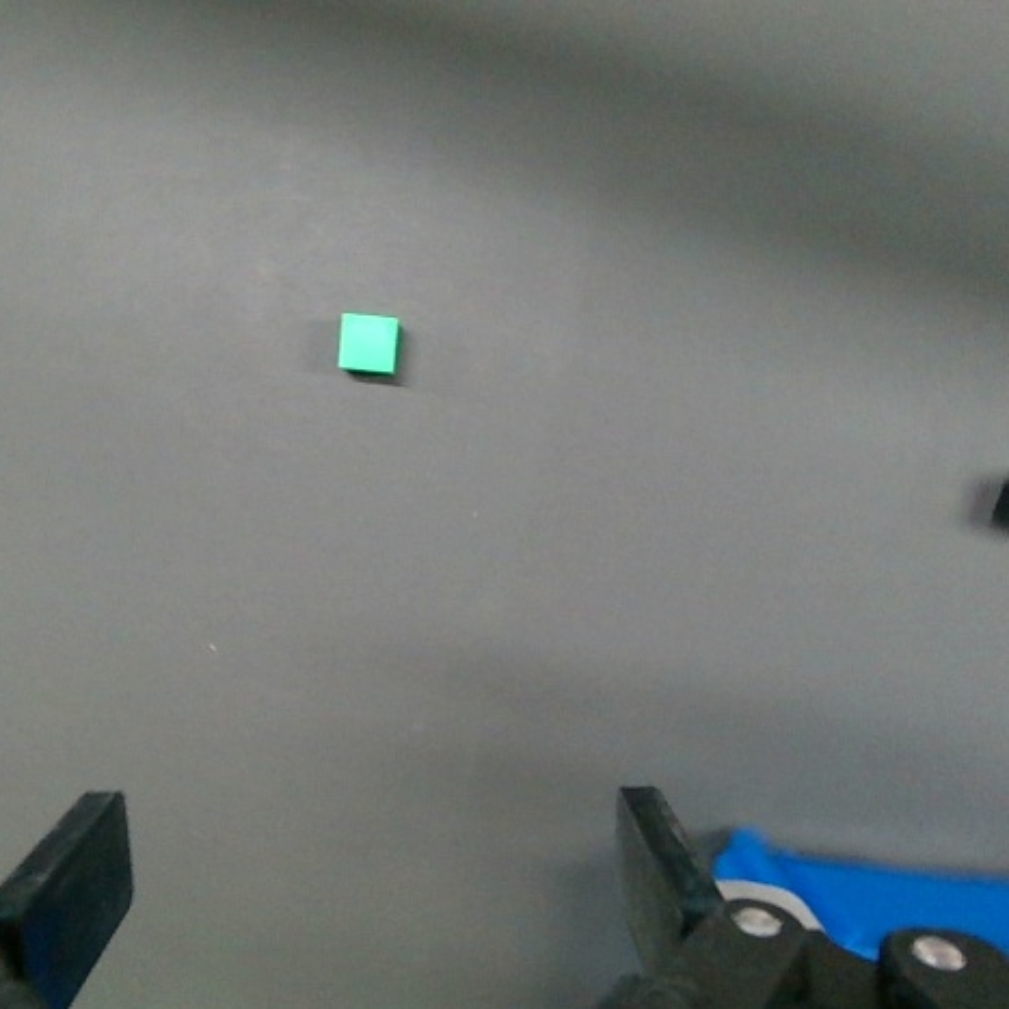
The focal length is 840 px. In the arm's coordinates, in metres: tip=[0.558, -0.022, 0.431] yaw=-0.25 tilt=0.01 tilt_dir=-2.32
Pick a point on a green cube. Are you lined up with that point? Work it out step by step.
Green cube: pixel (370, 335)
Spot straight below the gripper: (418, 555)
Gap right in the image ≈ -0.027 m
Gap up in the image ≈ 0.149 m
Image right, in the arm's axes = (cos(yaw), sin(yaw)) = (cos(-0.25), sin(-0.25)) = (0.969, -0.247)
Image up, in the arm's axes = (-sin(yaw), cos(yaw)) = (0.247, 0.969)
Move = gap right × image right + gap up × image up = -0.027 × (0.969, -0.247) + 0.149 × (0.247, 0.969) = (0.011, 0.151) m
Target = tip + move = (0.558, -0.022) + (0.011, 0.151) = (0.569, 0.129) m
Length of the move = √(0.011² + 0.151²) = 0.151 m
Lined up (within 0.02 m)? 0.151 ≥ 0.02, so no
